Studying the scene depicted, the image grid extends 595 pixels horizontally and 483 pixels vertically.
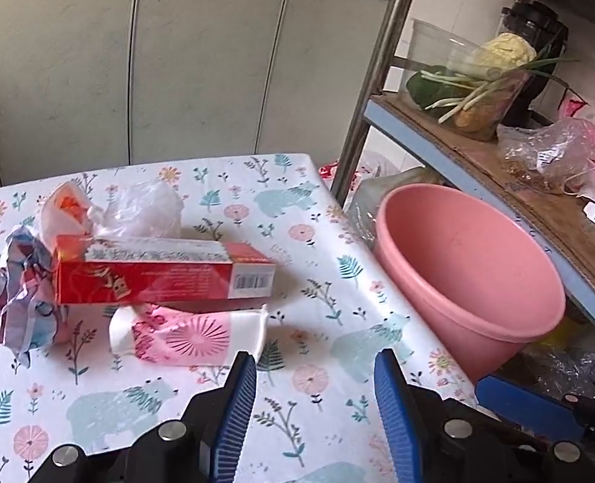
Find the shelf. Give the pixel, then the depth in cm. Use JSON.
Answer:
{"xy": [561, 220], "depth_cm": 38.7}

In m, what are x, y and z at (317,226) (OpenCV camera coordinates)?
(0.018, -0.013, 0.326)

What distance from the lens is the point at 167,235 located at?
23.1 centimetres

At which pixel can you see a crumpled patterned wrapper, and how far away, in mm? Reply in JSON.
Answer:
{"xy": [19, 298], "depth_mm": 150}

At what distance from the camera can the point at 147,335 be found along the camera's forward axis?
176 millimetres

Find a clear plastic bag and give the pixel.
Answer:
(140, 208)

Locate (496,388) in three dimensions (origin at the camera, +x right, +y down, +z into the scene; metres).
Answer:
(0.095, 0.069, 0.149)

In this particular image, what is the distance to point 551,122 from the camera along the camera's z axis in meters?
0.64

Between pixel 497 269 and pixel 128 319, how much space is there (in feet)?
1.41

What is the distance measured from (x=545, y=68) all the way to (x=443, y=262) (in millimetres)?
399

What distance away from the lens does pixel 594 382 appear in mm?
517

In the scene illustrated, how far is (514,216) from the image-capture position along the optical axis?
1.372 ft

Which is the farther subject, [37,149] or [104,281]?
[37,149]

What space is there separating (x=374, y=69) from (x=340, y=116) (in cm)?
62.3

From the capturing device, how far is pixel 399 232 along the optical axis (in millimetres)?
422

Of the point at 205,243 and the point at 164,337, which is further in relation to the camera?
the point at 205,243

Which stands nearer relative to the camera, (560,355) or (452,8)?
(560,355)

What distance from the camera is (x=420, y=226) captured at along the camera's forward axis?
44.2 centimetres

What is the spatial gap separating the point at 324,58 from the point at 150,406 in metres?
1.08

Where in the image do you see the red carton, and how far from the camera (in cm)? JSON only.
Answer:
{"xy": [164, 274], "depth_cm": 19.2}

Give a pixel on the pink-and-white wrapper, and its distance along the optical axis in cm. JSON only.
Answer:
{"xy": [188, 334], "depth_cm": 17.8}

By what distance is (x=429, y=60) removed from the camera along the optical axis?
0.52m
